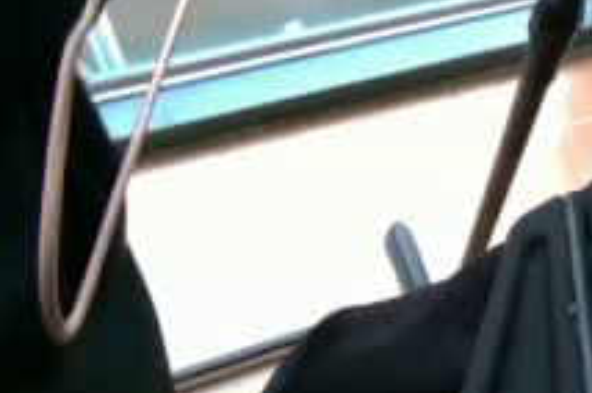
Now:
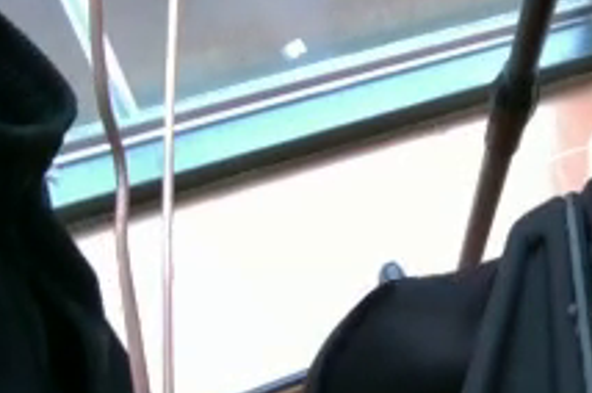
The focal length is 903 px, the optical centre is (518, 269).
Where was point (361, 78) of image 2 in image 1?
[373, 37]
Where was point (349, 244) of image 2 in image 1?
[352, 206]
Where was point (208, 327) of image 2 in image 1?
[210, 282]
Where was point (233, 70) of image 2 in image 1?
[240, 26]
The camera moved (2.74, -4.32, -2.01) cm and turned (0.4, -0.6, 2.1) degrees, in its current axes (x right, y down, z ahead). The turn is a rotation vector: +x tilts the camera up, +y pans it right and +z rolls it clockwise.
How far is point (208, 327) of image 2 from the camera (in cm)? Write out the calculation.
In image 1: (210, 282)
Lens distortion: small
Corrected for the turn = (210, 282) rotated by (-0.4, 0.6, -2.1) degrees = (221, 299)
Shift in y = 299 - 327 = -28 px
Pixels from centre = 299 - 269 = 30 px
Depth = (focal length · move down - pixels from centre · move ahead) / shift = (903 · (-4.32) - 30 · (-2.01)) / (-28) = (-3900.96 - (-60.3)) / (-28) = -3840.66 / (-28) = 137.2 cm
